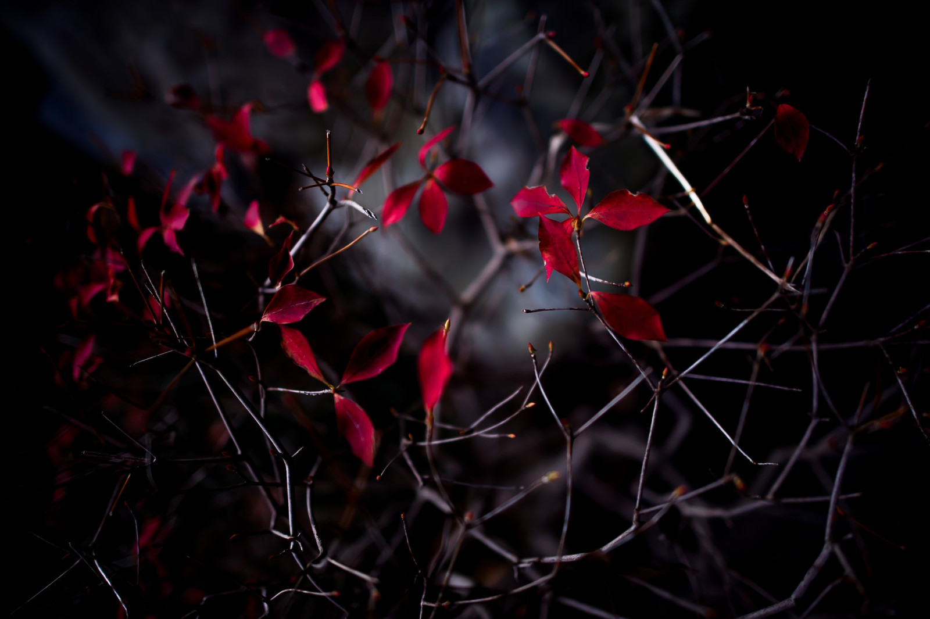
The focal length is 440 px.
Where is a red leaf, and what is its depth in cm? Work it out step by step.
Pixel: (433, 369)
Endpoints: (430, 410), (437, 331)
Apparent size = sqrt((437 - 430)^2 + (410 - 331)^2) = 79 px
Physical size: about 2.8 cm
Depth = focal length * physical size / apparent size = 440 * 2.8 / 79 = 15.6 cm
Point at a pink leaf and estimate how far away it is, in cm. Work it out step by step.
Pixel: (627, 210)
Endpoints: (584, 217), (668, 209)
Apparent size = sqrt((668 - 584)^2 + (217 - 209)^2) = 84 px
Physical size: about 3.4 cm
Depth = focal length * physical size / apparent size = 440 * 3.4 / 84 = 17.8 cm
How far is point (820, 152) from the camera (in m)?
0.252
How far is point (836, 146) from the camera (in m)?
0.248
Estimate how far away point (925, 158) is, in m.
0.231
